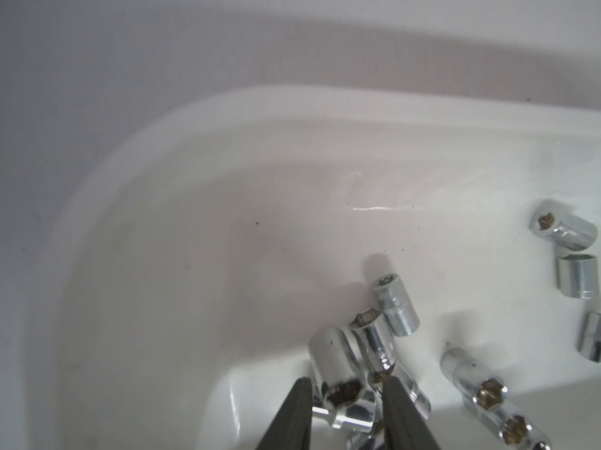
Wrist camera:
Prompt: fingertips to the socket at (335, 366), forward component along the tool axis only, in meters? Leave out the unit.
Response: 0.01

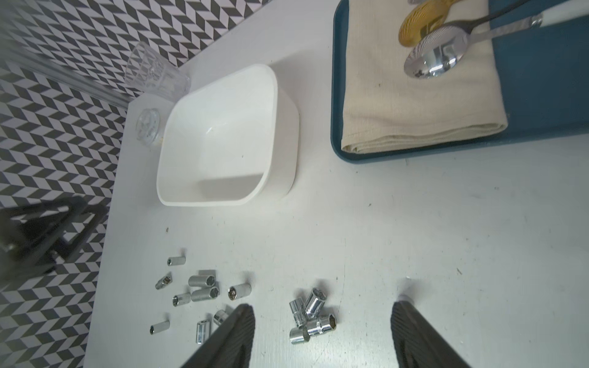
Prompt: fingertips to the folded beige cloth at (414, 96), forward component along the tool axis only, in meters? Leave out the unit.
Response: 0.15

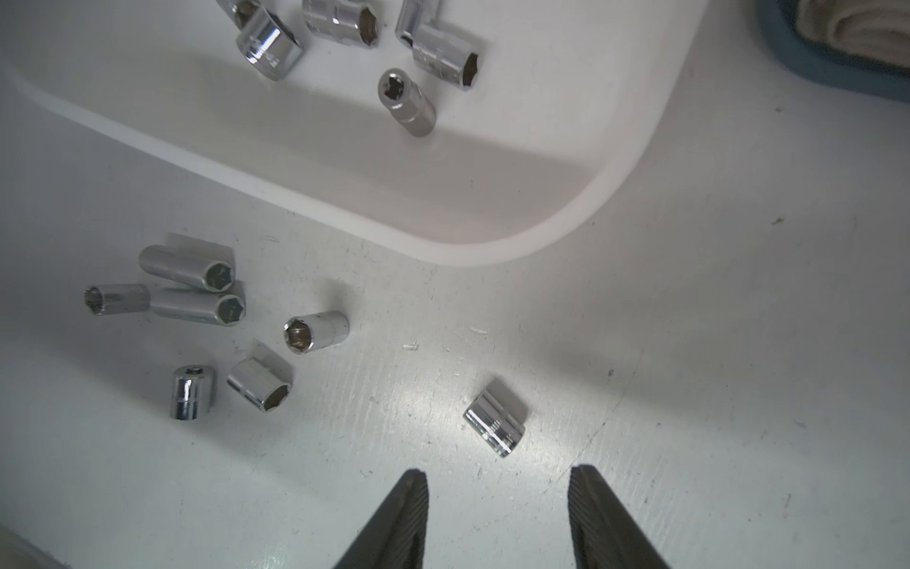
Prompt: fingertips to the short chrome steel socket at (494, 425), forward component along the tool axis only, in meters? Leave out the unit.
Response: 0.05

